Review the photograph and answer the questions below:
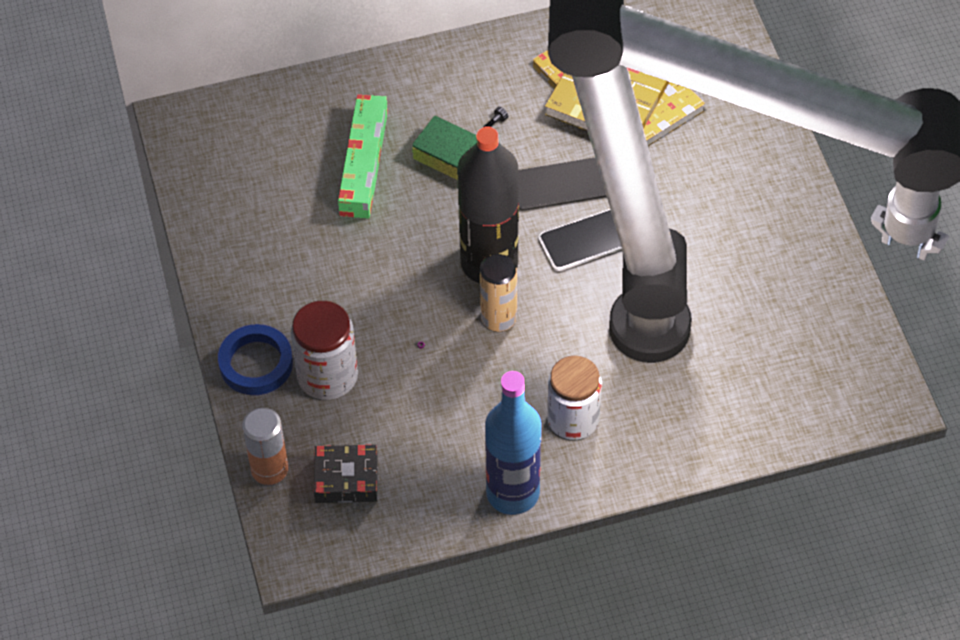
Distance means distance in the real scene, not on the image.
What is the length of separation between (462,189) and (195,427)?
1.08 meters

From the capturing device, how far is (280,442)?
3297 millimetres

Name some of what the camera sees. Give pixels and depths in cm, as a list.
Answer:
- bottle (512, 450): 318.8 cm
- can (265, 446): 327.6 cm

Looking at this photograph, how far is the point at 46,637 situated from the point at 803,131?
1538mm

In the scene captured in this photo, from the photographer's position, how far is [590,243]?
3580 mm

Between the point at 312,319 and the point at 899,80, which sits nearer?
the point at 312,319

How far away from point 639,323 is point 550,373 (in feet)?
0.57

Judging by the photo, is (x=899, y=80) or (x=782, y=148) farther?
(x=899, y=80)

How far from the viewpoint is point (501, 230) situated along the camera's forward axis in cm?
343.9

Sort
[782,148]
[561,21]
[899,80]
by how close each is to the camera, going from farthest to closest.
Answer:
[899,80]
[782,148]
[561,21]

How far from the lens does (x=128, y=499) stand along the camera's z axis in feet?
13.75

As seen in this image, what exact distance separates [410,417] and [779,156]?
2.394 ft

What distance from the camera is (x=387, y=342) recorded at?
137.78 inches

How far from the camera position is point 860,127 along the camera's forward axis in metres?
3.00

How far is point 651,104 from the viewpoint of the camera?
12.064ft

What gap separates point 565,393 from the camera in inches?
130.26

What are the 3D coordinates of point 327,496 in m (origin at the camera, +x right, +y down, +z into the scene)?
(-0.214, 0.248, 3.339)

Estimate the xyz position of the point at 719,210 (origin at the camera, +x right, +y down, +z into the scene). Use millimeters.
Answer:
(365, -167, 3620)
